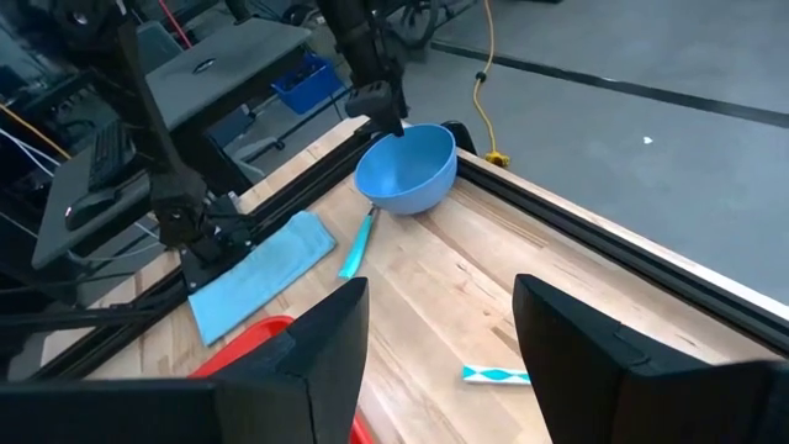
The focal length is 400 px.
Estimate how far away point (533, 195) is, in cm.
50.5
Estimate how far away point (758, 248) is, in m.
1.189
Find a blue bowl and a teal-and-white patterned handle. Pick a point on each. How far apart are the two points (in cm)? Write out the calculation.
Blue bowl: at (407, 168), depth: about 62.5 cm
Teal-and-white patterned handle: at (477, 375), depth: about 38.3 cm
Offset across the image: about 23.9 cm
Depth offset = 62.5 - 38.3 = 24.2 cm
Distance = sqrt(offset across the image^2 + depth offset^2) = sqrt(23.9^2 + 24.2^2) = 34.0 cm
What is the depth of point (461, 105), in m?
2.369
